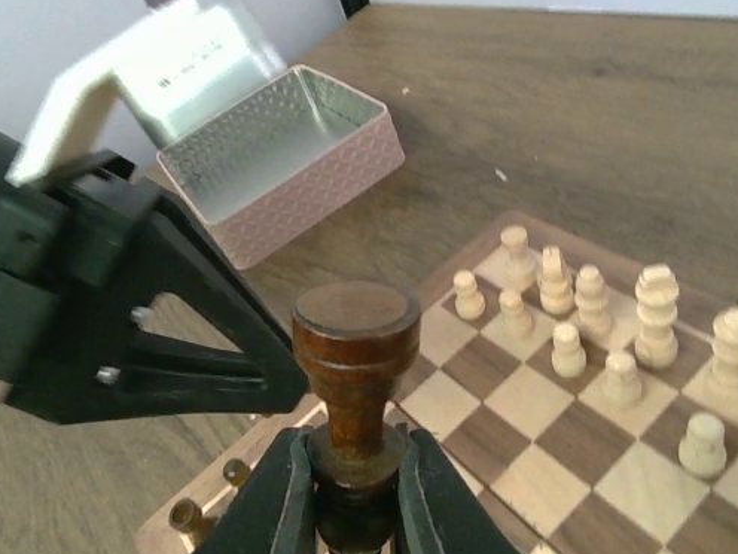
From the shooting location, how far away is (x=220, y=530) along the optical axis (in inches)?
2.45

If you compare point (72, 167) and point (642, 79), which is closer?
point (72, 167)

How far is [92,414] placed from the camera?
169 mm

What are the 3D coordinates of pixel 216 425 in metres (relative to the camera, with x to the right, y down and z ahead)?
(-0.095, 0.091, 0.359)

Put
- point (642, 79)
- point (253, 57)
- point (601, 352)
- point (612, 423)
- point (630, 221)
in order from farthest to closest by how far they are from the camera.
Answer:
point (642, 79) → point (630, 221) → point (601, 352) → point (612, 423) → point (253, 57)

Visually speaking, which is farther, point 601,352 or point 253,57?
point 601,352

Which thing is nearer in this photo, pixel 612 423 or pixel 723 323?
pixel 723 323

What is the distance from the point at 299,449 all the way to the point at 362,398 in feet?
0.051

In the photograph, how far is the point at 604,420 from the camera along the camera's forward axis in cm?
26.0

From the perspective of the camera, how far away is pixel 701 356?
26.7cm

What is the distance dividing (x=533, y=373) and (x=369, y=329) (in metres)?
0.235

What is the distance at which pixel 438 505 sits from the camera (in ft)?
0.222

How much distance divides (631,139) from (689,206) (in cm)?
8.1

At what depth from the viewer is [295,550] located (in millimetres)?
62

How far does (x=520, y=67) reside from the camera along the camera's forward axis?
1.746 feet

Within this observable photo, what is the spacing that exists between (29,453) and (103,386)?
28.8 cm

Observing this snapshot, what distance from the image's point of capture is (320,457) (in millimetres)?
84

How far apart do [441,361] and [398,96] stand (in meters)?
0.342

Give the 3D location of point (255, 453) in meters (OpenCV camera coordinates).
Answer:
(-0.060, 0.092, 0.305)

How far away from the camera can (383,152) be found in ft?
1.537

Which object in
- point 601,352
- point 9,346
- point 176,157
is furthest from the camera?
point 176,157

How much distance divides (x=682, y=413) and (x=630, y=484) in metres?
0.040

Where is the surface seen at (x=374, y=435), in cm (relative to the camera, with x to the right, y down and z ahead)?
(0.1, 2.2, 8.2)
